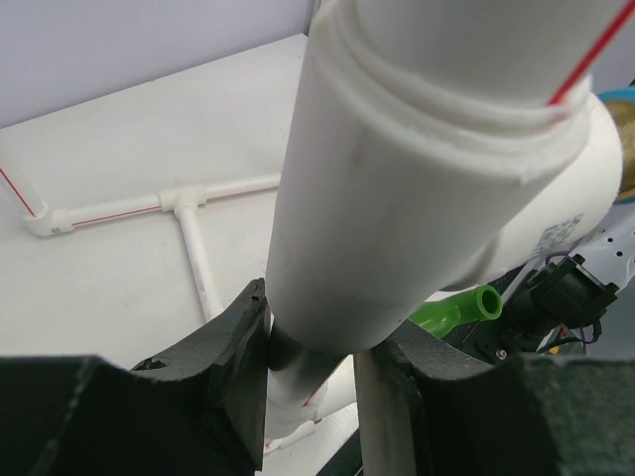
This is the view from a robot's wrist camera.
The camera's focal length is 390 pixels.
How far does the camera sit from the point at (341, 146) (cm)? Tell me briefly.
I'd say 5.4 cm.
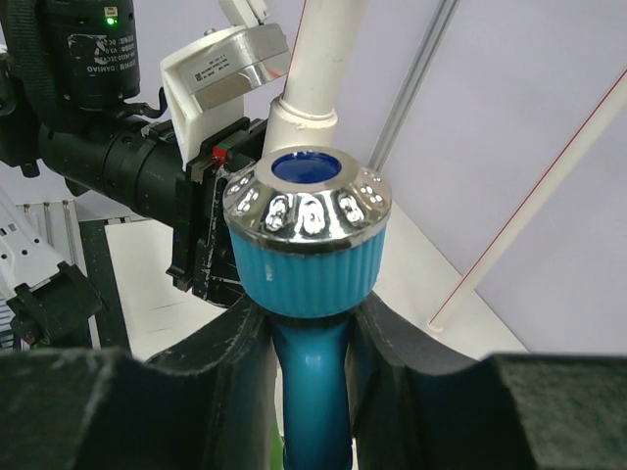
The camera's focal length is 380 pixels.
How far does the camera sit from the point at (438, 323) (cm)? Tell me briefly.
I'd say 69.1 cm.
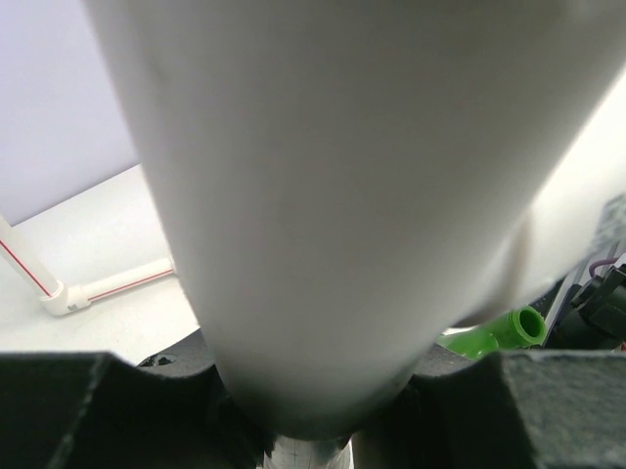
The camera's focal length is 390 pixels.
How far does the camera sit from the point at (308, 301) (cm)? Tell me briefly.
I'd say 5.3 cm.
